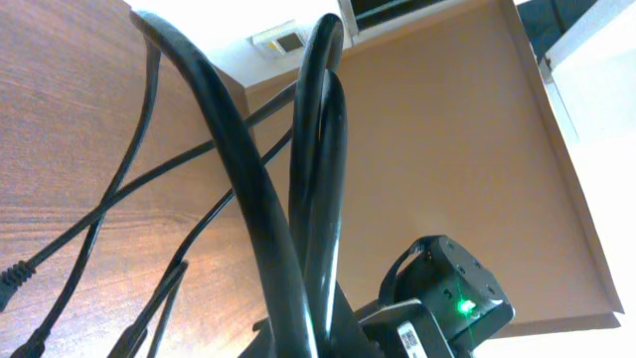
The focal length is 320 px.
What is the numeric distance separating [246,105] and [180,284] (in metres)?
0.645

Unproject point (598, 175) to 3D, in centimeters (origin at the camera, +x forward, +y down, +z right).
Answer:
(118.2, -1.5, 103.8)

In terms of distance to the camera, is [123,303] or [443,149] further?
[443,149]

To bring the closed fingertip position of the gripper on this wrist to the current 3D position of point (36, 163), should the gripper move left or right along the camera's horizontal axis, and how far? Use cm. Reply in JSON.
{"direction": "left", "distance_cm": 32.9}

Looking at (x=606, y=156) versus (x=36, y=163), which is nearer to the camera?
(x=36, y=163)

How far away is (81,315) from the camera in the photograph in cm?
37.7

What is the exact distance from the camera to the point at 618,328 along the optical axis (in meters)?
0.708

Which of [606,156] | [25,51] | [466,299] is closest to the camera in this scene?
[466,299]

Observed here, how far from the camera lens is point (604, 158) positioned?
3.865 ft

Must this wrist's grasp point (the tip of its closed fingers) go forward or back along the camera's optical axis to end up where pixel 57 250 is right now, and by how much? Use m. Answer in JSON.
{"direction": "forward", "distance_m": 0.262}

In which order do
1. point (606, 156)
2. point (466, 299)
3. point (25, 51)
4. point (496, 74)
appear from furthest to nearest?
point (606, 156), point (496, 74), point (25, 51), point (466, 299)

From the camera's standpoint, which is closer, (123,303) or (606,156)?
(123,303)

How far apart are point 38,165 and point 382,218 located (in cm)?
76.2

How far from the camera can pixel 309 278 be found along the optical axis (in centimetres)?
6.3

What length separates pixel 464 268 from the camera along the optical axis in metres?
0.221

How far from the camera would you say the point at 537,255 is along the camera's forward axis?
79.6 centimetres

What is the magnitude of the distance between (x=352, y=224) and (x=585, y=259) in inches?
22.53

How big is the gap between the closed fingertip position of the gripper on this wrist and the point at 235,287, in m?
0.663

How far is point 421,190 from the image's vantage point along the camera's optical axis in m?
0.901

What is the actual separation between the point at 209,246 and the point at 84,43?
0.402 metres

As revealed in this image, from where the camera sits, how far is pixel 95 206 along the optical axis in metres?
0.431

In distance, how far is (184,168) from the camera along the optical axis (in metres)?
0.641

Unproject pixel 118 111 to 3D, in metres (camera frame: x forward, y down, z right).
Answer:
(0.514, -0.109, -0.321)

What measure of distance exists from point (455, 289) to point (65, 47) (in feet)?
1.878

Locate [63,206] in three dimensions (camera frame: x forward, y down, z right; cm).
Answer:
(38.9, 3.3, -31.2)

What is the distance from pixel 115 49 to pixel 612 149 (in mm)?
1551

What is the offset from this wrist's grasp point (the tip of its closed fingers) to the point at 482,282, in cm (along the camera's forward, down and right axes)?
(12.6, 3.8, 11.4)
